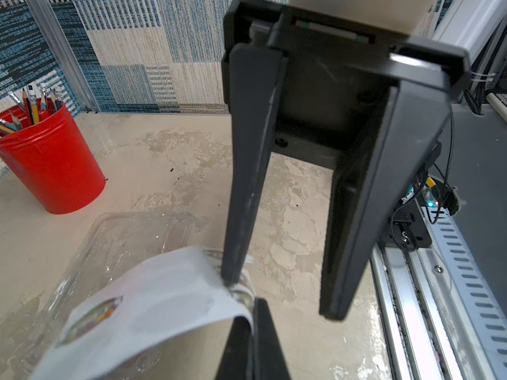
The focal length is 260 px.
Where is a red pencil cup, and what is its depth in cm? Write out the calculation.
Location: (45, 153)
Opposite edges: (27, 126), (73, 211)
Size in pixels = sqrt((73 - 27)^2 + (211 - 126)^2) = 97 px
Actual size: about 15.0 cm
Distance = focal length * actual size / size in pixels = 260 * 15.0 / 97 = 40.2 cm
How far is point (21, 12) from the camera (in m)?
0.595
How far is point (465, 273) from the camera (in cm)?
32.4
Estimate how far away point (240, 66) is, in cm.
9.5
